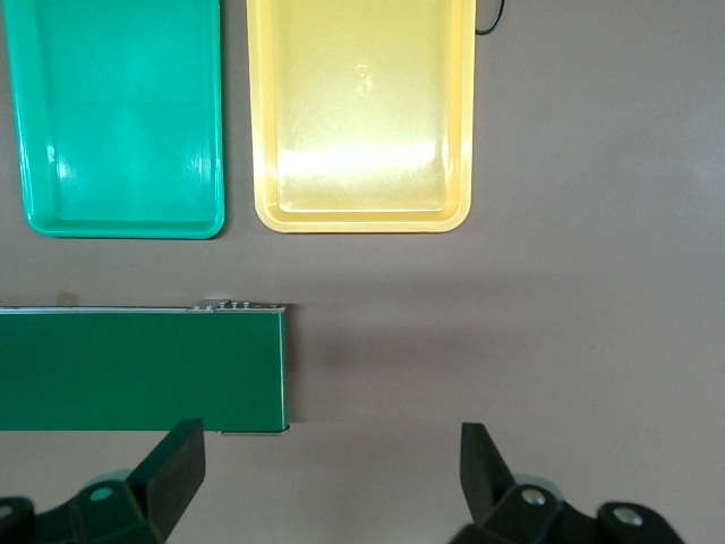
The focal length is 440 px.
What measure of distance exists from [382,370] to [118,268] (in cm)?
37.7

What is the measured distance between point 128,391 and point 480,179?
509 millimetres

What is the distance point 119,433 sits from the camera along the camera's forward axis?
0.611 metres

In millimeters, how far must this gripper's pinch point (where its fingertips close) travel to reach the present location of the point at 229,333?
387

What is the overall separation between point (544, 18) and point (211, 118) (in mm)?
424

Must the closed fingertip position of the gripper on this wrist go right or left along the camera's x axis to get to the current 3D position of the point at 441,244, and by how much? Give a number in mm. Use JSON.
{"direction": "right", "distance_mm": 109}

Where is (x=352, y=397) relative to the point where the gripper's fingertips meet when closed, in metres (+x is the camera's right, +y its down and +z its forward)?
(-0.006, 0.109, 0.435)

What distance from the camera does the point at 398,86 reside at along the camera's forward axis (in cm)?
53.9

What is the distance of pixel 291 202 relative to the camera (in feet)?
1.845

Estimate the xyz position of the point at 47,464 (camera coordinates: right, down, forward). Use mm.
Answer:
(-453, 271, 619)

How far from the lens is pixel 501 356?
1.932ft

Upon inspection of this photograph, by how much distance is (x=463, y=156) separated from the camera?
20.92 inches

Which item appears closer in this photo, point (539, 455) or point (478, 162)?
point (478, 162)

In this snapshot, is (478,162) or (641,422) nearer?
(478,162)

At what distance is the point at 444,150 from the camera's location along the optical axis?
549 mm

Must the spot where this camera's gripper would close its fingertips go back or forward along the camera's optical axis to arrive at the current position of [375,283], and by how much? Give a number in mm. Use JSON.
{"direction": "forward", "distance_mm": 413}

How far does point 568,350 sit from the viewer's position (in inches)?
23.11

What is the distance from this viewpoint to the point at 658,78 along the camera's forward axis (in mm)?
536

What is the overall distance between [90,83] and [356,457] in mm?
600

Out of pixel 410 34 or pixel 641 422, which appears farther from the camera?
pixel 641 422

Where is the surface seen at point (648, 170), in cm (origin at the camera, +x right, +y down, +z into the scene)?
(36.0, -13.1, 55.2)

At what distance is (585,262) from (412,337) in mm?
245

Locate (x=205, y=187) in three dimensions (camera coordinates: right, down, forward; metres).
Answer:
(-0.205, -0.110, 0.560)

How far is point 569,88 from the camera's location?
0.539m

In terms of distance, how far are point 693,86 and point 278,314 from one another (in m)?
0.581
